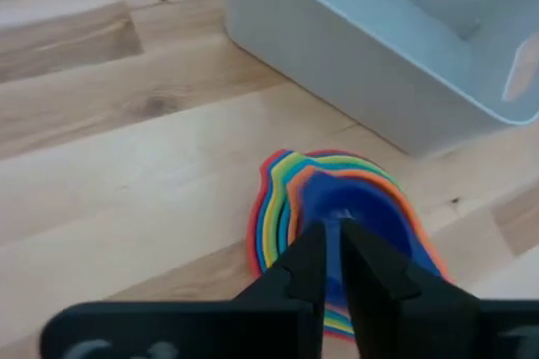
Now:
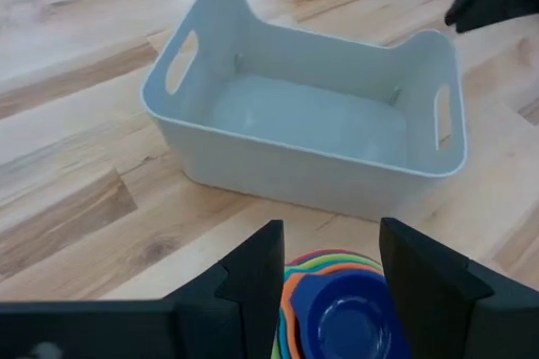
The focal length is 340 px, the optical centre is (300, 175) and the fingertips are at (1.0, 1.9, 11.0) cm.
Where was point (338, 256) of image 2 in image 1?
[358, 162]
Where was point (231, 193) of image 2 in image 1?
[264, 66]
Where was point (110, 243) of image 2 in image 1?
[106, 82]
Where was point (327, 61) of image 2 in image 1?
out of view
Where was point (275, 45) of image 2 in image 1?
out of view
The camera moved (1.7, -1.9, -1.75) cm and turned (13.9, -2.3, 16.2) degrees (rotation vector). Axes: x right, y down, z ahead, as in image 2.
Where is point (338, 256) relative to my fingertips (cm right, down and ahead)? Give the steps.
In image 1: (358, 162)
Lens distortion: small
Without the rotation = (358, 162) rotated by (-13.9, 2.3, -16.2) degrees = (379, 226)
Shift in x = 379 - 338 = 41 px
Pixels from centre = 379 - 300 = 79 px
Depth = (focal length · move right - pixels from centre · move ahead) / shift = (340 · 1.7 - 79 · (-1.75)) / 41 = (578 - (-138.25)) / 41 = 716.25 / 41 = 17.5 cm
Right of the camera = (x - centre x) · depth / focal length = (338 - 300) · 17.5 / 340 = 2.0 cm
Down from the camera = (y - centre y) · depth / focal length = (256 - 175) · 17.5 / 340 = 4.2 cm
From the fingertips = (right, down, depth) - fingertips = (2.0, 4.2, 17.5) - (1.0, 1.9, 11.0) = (1.0, 2.3, 6.5) cm
Between the fingers? no
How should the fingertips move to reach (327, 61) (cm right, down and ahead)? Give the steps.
In image 1: out of view, so can't triangulate
Depth ≈ 30.3 cm
Right of the camera = (x - centre x) · depth / focal length = (327 - 300) · 30.3 / 340 = 2.4 cm
Down from the camera = (y - centre y) · depth / focal length = (61 - 175) · 30.3 / 340 = -10.2 cm
From the fingertips = (right, down, depth) - fingertips = (2.4, -10.2, 30.3) - (1.0, 1.9, 11.0) = (1.4, -12.1, 19.3) cm
Between the fingers? no
